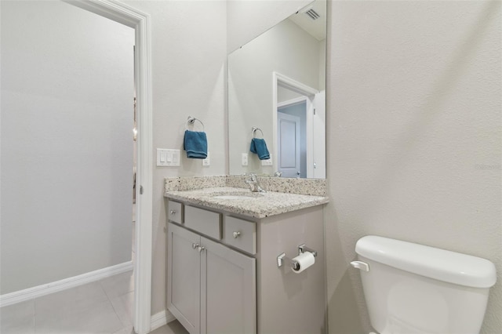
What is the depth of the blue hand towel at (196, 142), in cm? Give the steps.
Edge pixels: (195, 131), (195, 158)
Physical span ≈ 20.4 cm
Span in pixels = 158 - 131 = 27 px
Focal length ≈ 220 px
Depth = focal length × physical span / span in pixels = 220 × 20.4 / 27 = 166.2 cm
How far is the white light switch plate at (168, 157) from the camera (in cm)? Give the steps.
Edge pixels: (156, 157), (180, 157)
Physical span ≈ 16.9 cm
Span in pixels = 180 - 156 = 24 px
Depth = focal length × physical span / span in pixels = 220 × 16.9 / 24 = 154.9 cm
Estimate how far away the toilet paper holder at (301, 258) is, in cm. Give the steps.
Edge pixels: (279, 267), (315, 250)
Physical span ≈ 17.7 cm
Span in pixels = √((315 - 279)² + (267 - 250)²) = 40 px
Depth = focal length × physical span / span in pixels = 220 × 17.7 / 40 = 97.3 cm
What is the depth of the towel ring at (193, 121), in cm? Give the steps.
Edge pixels: (185, 125), (204, 125)
Physical span ≈ 14.2 cm
Span in pixels = 204 - 185 = 19 px
Depth = focal length × physical span / span in pixels = 220 × 14.2 / 19 = 164.4 cm
